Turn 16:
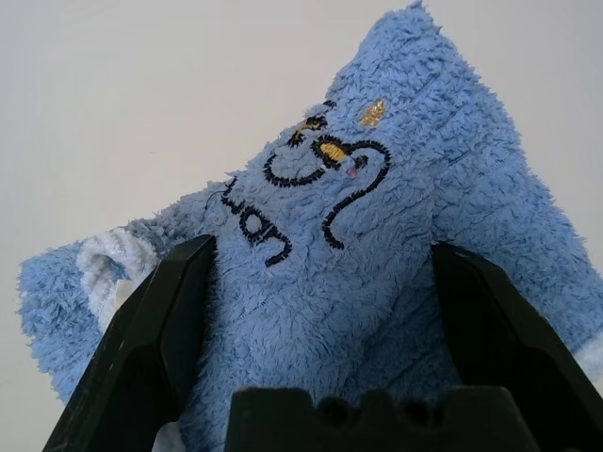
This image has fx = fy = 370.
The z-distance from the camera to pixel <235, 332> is 4 inches.
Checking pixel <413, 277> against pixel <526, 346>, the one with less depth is pixel <526, 346>.
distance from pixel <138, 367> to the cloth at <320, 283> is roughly 2 inches
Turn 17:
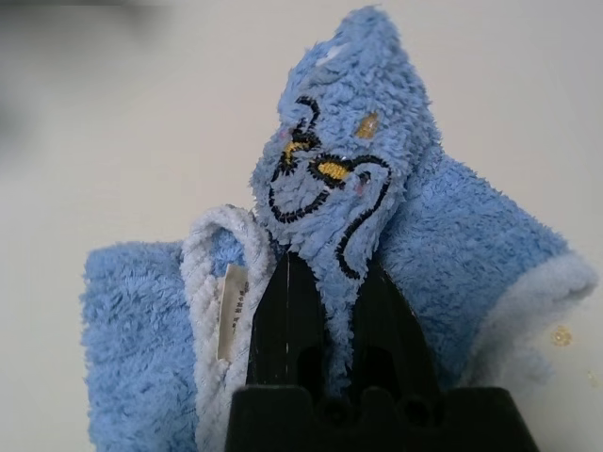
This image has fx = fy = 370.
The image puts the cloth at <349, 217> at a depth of 4 inches.
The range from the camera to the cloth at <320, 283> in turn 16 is 4 inches.
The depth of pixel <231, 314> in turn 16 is 4 inches.
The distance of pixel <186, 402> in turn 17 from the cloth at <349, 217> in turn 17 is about 3 inches.
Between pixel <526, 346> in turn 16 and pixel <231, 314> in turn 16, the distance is 3 inches.
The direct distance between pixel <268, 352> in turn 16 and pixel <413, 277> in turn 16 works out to 2 inches.
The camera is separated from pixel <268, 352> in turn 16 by 4 inches.
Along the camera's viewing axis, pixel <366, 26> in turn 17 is 4 inches out.
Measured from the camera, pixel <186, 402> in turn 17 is 4 inches away.
